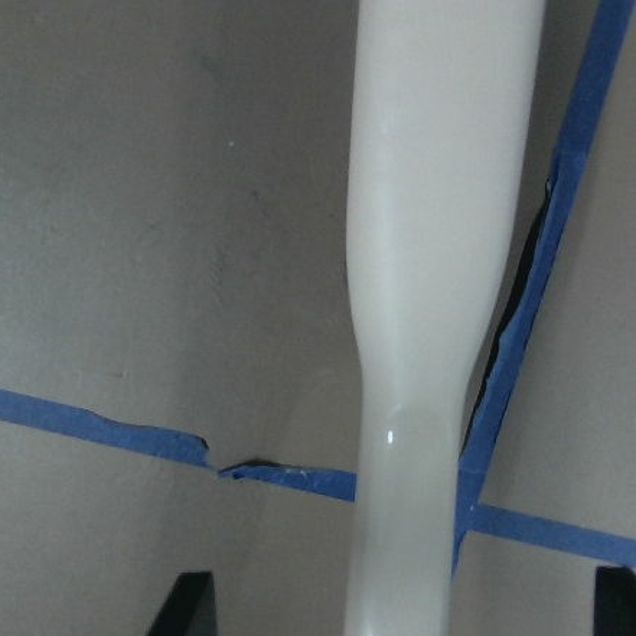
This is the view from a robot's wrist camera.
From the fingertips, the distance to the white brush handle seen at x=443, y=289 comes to 73 millimetres.
